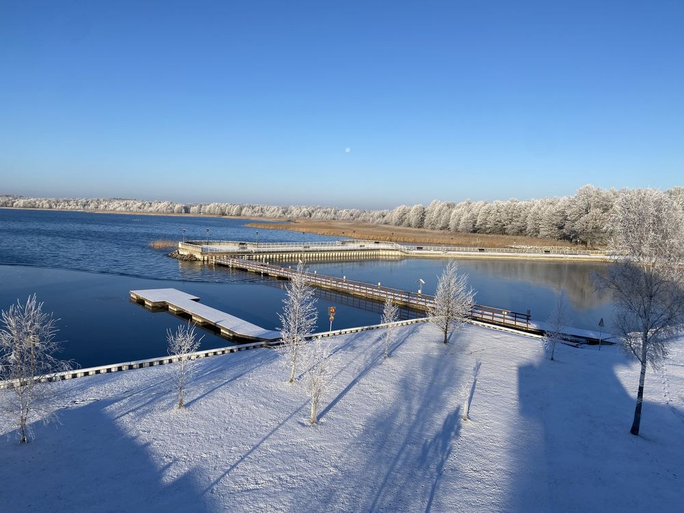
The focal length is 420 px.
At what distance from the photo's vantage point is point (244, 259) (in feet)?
196

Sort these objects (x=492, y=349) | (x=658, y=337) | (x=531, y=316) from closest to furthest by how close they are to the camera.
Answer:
(x=658, y=337)
(x=492, y=349)
(x=531, y=316)

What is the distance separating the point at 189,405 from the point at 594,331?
2753 cm

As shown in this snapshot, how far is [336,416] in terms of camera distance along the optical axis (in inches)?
581

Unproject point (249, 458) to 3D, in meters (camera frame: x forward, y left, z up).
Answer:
(11.91, 2.63, -5.73)

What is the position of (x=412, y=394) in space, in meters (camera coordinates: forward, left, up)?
(16.95, -2.83, -5.56)

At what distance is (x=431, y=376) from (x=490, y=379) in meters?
2.58

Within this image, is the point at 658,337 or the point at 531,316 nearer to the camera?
the point at 658,337

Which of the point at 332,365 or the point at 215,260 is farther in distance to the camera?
the point at 215,260

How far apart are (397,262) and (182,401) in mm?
56643

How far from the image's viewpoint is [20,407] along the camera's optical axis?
12.1 meters

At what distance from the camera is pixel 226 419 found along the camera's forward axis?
14.0 m

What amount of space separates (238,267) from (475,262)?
4055 centimetres

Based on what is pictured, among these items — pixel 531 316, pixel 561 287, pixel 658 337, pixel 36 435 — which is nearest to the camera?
pixel 36 435

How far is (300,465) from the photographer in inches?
462

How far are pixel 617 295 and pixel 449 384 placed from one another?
24.2 feet

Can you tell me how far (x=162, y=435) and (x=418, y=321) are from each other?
65.1 feet

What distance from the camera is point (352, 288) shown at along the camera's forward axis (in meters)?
42.1

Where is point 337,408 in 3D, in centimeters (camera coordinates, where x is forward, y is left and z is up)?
(1541, 16, -556)

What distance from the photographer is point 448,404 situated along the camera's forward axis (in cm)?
1612

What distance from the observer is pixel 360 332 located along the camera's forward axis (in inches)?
999

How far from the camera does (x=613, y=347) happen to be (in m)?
25.2

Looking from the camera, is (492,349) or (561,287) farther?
(561,287)
